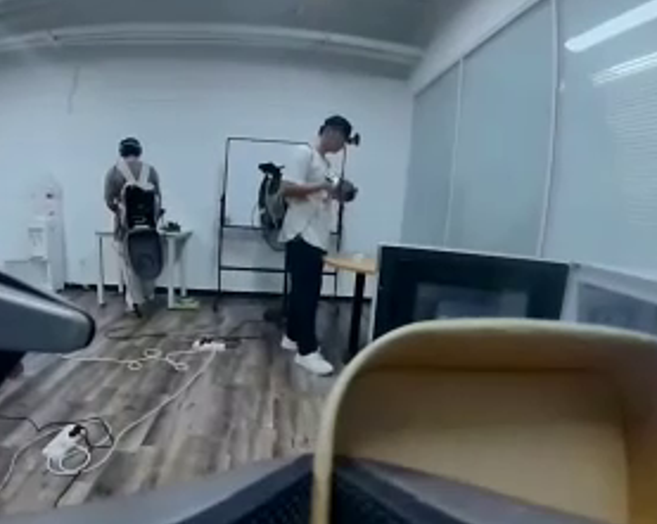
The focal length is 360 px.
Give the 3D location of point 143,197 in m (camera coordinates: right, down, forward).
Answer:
(-1.539, -0.543, 2.776)

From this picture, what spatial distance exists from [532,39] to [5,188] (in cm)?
504.1

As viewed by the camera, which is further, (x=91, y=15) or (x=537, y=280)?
(x=91, y=15)

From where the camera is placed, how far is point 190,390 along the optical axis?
6.177 feet

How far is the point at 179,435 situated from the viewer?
1477 mm

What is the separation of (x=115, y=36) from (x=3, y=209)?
7.430ft

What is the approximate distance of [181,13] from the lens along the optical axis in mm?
3066

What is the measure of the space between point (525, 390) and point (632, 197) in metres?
1.51

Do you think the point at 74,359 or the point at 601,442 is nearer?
the point at 601,442

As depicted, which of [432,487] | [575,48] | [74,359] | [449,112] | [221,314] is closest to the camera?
[432,487]

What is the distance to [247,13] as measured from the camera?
317.2 cm

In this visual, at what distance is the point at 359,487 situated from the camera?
87 mm

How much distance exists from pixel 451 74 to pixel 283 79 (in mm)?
1713

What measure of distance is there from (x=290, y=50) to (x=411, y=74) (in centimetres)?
133.3

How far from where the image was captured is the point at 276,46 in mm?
3380

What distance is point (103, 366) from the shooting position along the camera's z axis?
6.552 feet

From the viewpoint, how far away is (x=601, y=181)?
1.29 m

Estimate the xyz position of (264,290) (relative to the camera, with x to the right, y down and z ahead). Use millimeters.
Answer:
(-675, 298, 3714)

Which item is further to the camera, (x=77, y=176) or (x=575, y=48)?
(x=77, y=176)

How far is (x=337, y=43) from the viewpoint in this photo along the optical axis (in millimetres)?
3291

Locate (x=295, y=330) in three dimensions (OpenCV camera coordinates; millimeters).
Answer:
(-229, 473, 2416)

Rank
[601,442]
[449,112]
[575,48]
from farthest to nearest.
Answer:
[449,112], [575,48], [601,442]

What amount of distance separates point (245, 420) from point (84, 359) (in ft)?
4.14
